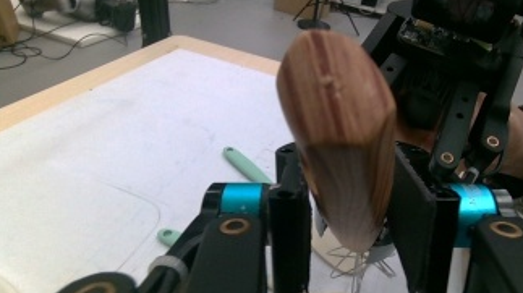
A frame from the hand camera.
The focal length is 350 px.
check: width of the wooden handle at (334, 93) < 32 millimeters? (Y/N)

Y

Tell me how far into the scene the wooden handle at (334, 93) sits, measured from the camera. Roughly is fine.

0.06 meters

